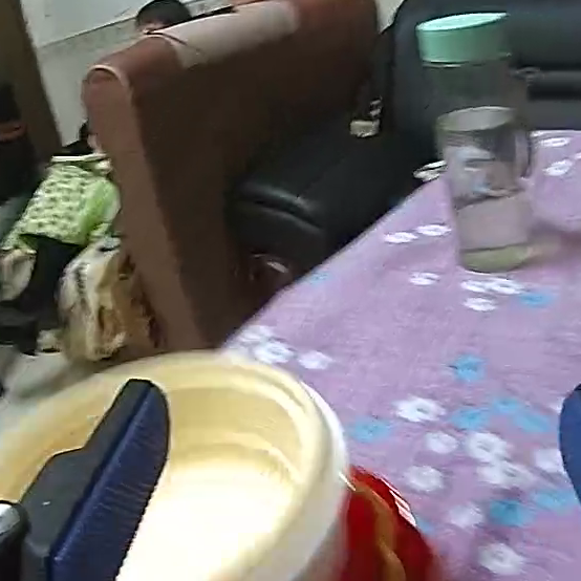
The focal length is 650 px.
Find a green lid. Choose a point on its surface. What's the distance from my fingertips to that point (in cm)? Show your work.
Where the fingertips would meet: pixel (368, 393), depth ≈ 12.9 cm
Green lid: pixel (463, 39), depth ≈ 47.0 cm
Ahead = object depth − fingertip depth = 47.0 − 12.9 = 34.1 cm
Right of the fingertips ≈ 7.5 cm
Down from the fingertips ≈ -17.0 cm
Total distance = √(ahead² + right² + down²) = √(34.1² + 7.5² + (-17.0)²) = 38.8 cm
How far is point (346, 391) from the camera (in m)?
0.429
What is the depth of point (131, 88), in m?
1.294
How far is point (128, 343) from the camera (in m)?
1.717
